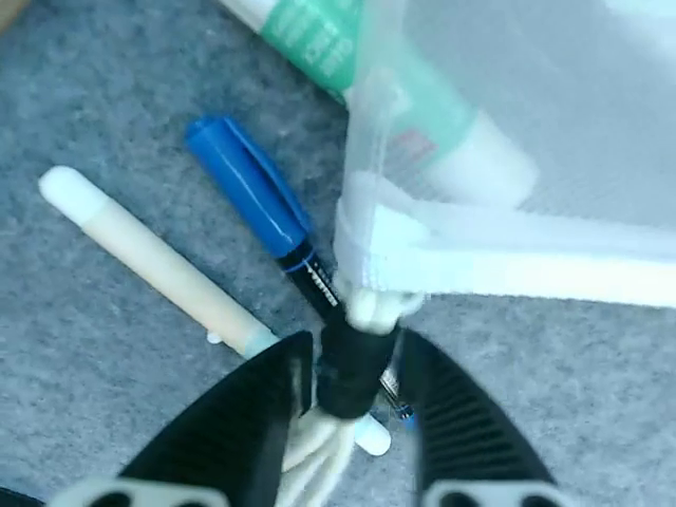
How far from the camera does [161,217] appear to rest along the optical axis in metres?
0.139

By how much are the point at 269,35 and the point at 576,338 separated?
0.128 metres

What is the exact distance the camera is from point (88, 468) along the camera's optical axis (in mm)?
204

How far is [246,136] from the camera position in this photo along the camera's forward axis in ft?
0.396

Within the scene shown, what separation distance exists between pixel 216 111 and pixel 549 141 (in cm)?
8.5

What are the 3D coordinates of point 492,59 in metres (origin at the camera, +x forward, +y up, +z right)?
(0.112, 0.046, 0.033)

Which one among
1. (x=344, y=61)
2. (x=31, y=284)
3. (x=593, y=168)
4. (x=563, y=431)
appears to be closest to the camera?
(x=344, y=61)

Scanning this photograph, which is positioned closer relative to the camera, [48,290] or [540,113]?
[540,113]

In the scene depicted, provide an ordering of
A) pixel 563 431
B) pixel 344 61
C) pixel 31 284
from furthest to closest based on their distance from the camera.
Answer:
pixel 563 431
pixel 31 284
pixel 344 61

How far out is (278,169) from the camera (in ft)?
0.417

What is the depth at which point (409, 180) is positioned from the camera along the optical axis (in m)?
0.123

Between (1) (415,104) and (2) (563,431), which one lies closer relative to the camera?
(1) (415,104)

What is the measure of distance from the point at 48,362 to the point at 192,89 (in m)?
0.119

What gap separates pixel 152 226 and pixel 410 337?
0.267ft

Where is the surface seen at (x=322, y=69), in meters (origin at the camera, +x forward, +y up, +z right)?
(0.105, 0.041, -0.006)

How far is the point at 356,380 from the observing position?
115 mm

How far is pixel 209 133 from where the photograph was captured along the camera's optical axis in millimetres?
116

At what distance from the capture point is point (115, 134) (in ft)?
0.415

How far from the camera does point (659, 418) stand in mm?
173

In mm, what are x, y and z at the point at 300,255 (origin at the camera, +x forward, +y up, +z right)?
(132, 0, -14)

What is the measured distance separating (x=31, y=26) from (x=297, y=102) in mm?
66

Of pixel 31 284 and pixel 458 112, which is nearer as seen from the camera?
pixel 458 112

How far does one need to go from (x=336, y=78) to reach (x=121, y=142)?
2.46 inches
